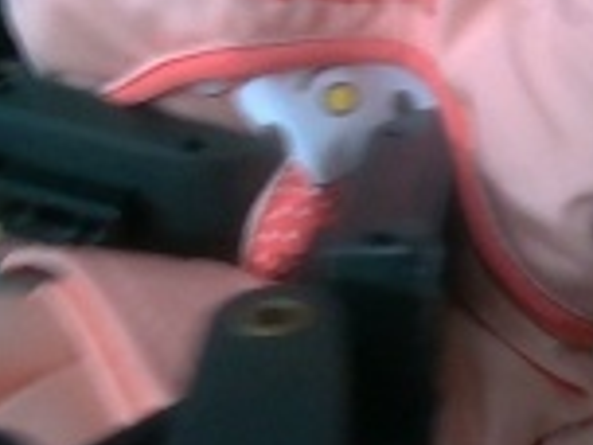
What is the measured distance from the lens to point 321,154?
9.4 cm

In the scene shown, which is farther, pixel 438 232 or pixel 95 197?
pixel 95 197

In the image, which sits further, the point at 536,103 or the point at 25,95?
the point at 25,95

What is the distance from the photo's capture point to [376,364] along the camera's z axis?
74 millimetres

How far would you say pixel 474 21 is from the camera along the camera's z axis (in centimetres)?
8.6

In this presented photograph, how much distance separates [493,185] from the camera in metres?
0.083

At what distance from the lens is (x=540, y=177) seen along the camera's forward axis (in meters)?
0.080

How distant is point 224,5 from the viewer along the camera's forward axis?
9.8cm

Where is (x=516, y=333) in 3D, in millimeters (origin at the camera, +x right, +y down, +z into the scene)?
(22, 11, 84)

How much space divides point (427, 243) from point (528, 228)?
0.014 metres

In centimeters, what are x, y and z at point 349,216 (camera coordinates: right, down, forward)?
(0.5, -0.1, 7.8)

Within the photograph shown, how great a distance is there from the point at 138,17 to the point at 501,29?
4.4 cm

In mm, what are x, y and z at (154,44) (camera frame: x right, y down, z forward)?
(-16, -21, 104)

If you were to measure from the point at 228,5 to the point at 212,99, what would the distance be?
1.1 cm

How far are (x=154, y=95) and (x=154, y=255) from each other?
0.018m

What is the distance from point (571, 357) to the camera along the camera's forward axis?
84 mm

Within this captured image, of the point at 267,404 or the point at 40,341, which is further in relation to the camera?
the point at 40,341

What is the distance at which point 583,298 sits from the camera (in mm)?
82

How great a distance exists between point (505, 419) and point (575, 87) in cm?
3.4

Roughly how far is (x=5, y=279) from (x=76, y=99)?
0.021 meters

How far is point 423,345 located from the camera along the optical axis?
0.237 ft
